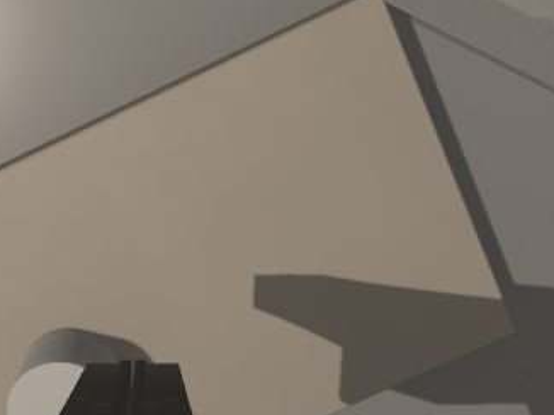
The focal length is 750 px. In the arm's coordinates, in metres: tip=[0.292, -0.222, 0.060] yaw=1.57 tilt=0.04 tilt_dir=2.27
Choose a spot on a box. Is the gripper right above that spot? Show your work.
Box: pixel (153, 249)
Spot straight below the gripper: (140, 263)
Offset right in the image ~ 0.004 m
Offset up in the image ~ 0.005 m
Image right, in the arm's axes = (cos(yaw), sin(yaw)) = (cos(1.57), sin(1.57)) = (0.001, 1.000)
Image up, in the arm's axes = (-sin(yaw), cos(yaw)) = (-1.000, 0.001)
Move = offset right * image right + offset up * image up = 0.004 * (0.001, 1.000) + 0.005 * (-1.000, 0.001) = (-0.005, 0.004) m
Goal = tip + move = (0.292, -0.222) + (-0.005, 0.004) = (0.287, -0.218) m
Distance to move = sqrt((-0.005)**2 + 0.004**2) = 0.006 m
Lined up (within 0.02 m)? 0.006 < 0.02, so yes
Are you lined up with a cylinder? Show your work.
Cylinder: pixel (50, 381)
Spot straight below the gripper: (140, 263)
Offset right in the image ~ -0.026 m
Offset up in the image ~ -0.027 m
Image right, in the arm's axes = (cos(yaw), sin(yaw)) = (cos(1.57), sin(1.57)) = (0.001, 1.000)
Image up, in the arm's axes = (-sin(yaw), cos(yaw)) = (-1.000, 0.001)
Move = offset right * image right + offset up * image up = -0.026 * (0.001, 1.000) + (-0.027) * (-1.000, 0.001) = (0.027, -0.026) m
Goal = tip + move = (0.292, -0.222) + (0.027, -0.026) = (0.319, -0.248) m
Distance to move = sqrt(0.027**2 + (-0.026)**2) = 0.037 m
Lined up (within 0.02 m)? 0.037 >= 0.02, so no
